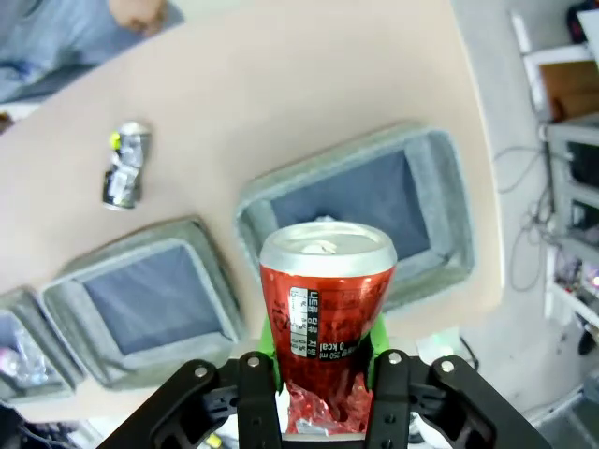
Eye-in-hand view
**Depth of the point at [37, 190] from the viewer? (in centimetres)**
Approximately 41.7 centimetres.

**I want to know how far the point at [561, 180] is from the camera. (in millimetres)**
It's about 1187 millimetres away.

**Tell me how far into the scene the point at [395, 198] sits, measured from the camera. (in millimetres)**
That's 446 millimetres.

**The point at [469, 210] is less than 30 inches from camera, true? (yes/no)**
Yes.

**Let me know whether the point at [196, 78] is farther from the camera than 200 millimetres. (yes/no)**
Yes.

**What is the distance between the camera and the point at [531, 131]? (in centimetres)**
Roughly 129.8 centimetres.

